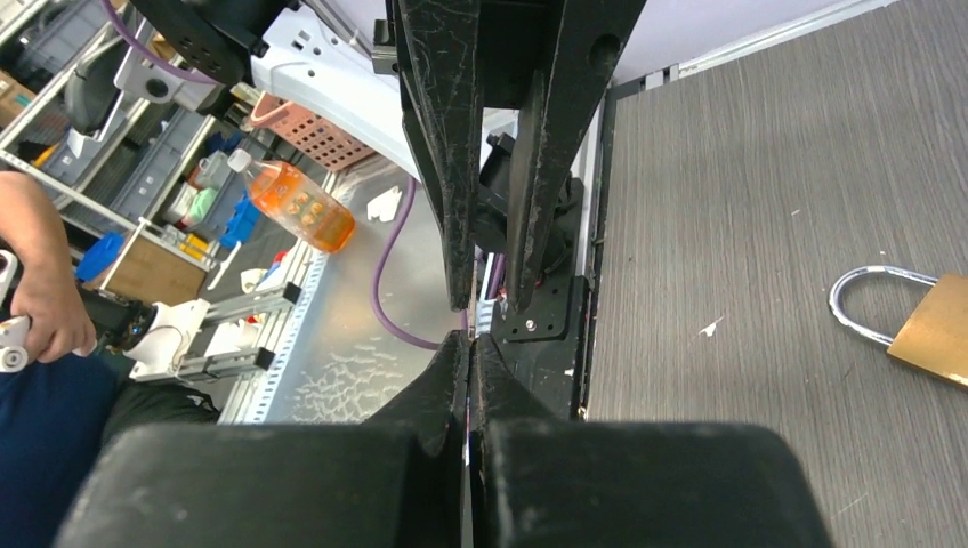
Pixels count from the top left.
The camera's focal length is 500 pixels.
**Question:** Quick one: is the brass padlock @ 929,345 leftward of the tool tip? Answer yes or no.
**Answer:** no

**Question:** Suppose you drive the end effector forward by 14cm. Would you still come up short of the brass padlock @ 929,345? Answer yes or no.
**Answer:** no

